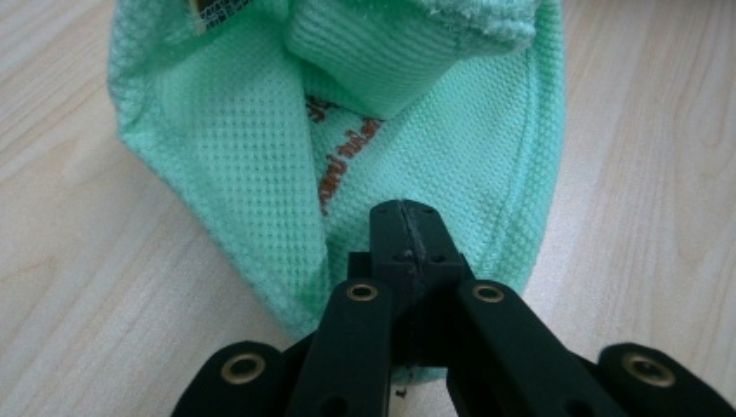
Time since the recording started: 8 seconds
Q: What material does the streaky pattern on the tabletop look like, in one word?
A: Wood
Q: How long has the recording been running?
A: The recording has been running for 8 seconds.
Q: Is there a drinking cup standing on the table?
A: No, there is no drinking cup on the table.
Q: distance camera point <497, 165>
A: The camera is 10.7cm from point <497, 165>.
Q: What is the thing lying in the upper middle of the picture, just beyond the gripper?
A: A folded mint-green cloth
